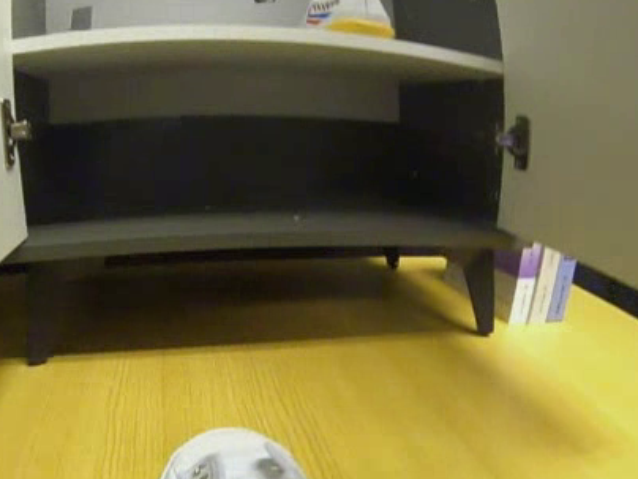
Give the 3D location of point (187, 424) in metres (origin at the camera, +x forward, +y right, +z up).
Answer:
(0.337, -0.094, -0.153)

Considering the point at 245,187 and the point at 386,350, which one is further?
the point at 245,187

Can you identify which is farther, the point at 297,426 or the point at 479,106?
the point at 479,106

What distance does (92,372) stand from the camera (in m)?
0.401

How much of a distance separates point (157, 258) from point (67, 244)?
1.136 ft

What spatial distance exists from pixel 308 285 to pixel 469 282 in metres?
0.224

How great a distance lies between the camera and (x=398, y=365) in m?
0.457

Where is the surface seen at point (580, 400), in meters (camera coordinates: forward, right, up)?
(0.423, 0.264, -0.152)

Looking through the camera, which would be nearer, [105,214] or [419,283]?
[105,214]

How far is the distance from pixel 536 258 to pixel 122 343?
1.592 feet

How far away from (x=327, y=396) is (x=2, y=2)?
46.6 centimetres

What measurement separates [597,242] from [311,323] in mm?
313

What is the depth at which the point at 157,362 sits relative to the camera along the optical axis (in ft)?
1.406

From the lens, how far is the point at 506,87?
47.4cm

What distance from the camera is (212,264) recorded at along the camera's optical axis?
730 mm

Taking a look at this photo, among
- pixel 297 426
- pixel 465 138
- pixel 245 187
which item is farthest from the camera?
pixel 245 187

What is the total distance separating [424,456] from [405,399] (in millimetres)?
78

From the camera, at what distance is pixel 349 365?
451 millimetres

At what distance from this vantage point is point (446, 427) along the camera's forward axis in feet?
1.186

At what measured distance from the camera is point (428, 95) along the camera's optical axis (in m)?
0.661

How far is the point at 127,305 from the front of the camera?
1.825ft

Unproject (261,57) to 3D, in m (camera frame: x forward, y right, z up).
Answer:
(0.515, -0.048, 0.224)

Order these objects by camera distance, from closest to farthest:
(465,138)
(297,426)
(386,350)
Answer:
1. (297,426)
2. (386,350)
3. (465,138)
